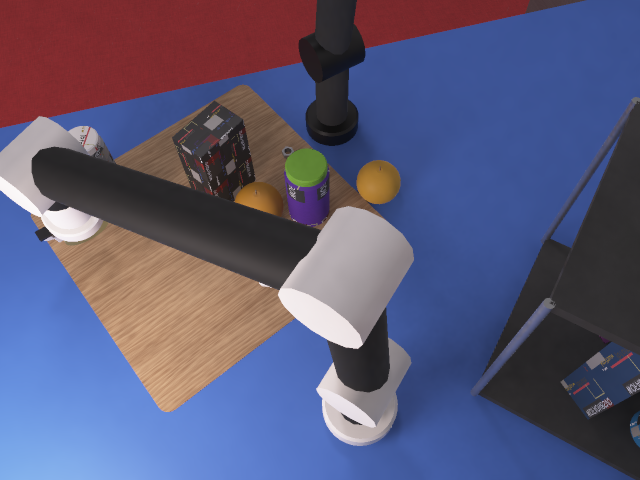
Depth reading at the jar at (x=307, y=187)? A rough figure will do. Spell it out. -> Eight hundred seventy-two millimetres.
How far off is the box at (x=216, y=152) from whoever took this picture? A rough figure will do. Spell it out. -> Eight hundred seventy-two millimetres.
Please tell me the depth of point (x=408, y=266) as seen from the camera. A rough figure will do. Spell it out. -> Four hundred eighty-one millimetres.
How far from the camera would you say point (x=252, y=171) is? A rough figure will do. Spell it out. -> Nine hundred ninety-four millimetres.
